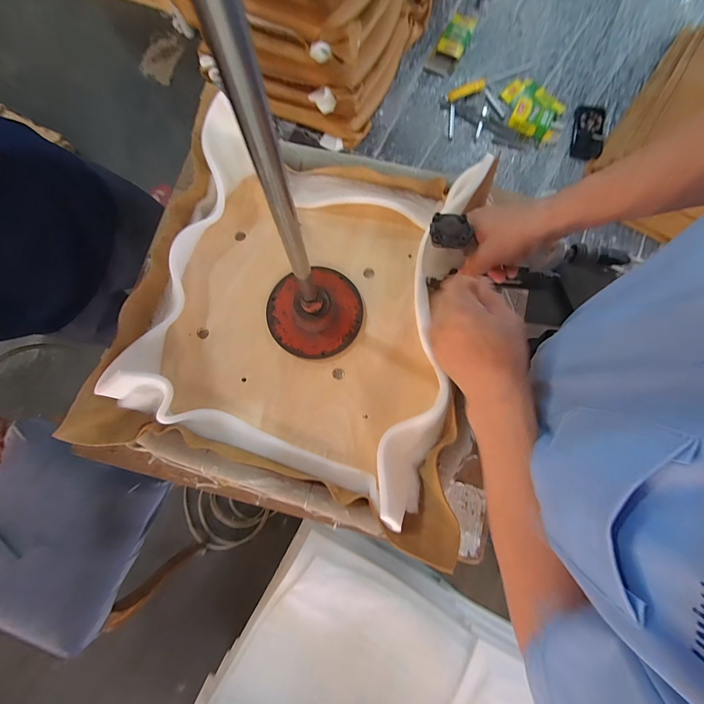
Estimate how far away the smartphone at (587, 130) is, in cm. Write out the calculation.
Edges: (592, 106), (584, 162)
Actual size across the view ≈ 16.2 cm
Size in the image = sqrt((592 - 584)^2 + (162 - 106)^2) = 57 px
Focal length ≈ 340 px
Depth = focal length * actual size / size in the image = 340 * 16.2 / 57 = 96.6 cm
